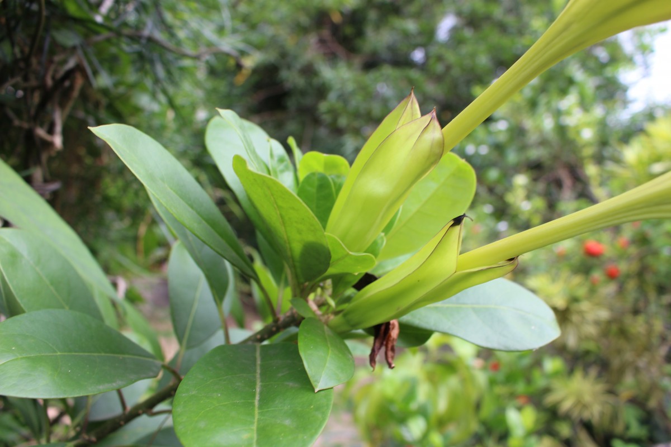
[request] What distance separates the green leaf @ (175, 191) from the camera?
[reply] 24.6 cm.
[request] How far apart, point to point, are the withered leaf @ (385, 340) and point (37, 287)?
[reply] 19.2 cm.
[request] What depth would a depth sensor at the camera report for the glossy green leaf @ (492, 316)?
[reply] 27.1 cm.
[request] I'd like the distance from the camera to point (76, 288).
[reply] 29.4 cm.
[request] farther from camera: point (37, 287) or point (617, 19)?
[reply] Point (37, 287).
[request] What's the z-distance of the withered leaf @ (385, 340) from the camera?
[reply] 24.5 cm.
